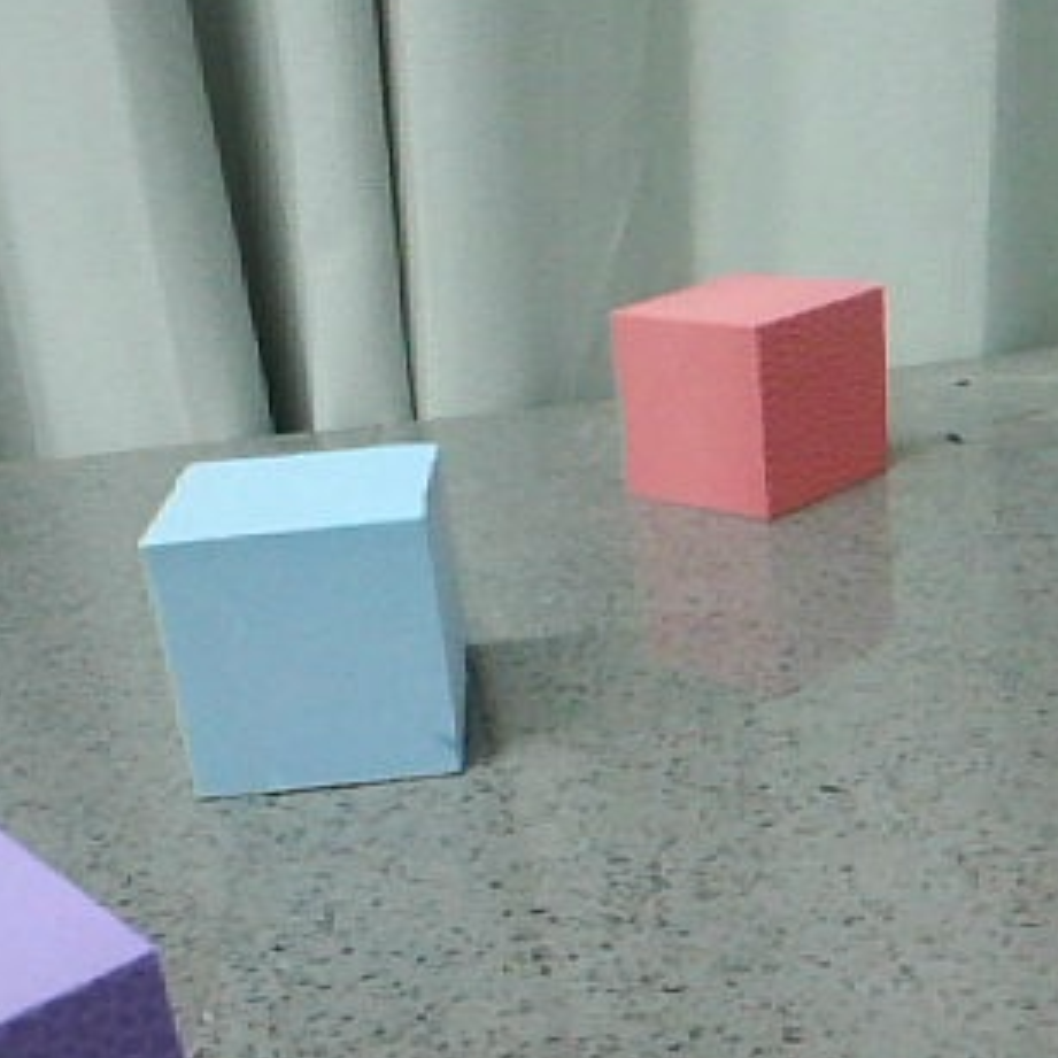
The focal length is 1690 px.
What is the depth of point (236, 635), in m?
0.364
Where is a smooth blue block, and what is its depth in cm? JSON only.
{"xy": [294, 566], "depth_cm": 35.8}
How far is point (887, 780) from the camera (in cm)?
35.6
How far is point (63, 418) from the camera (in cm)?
69.2
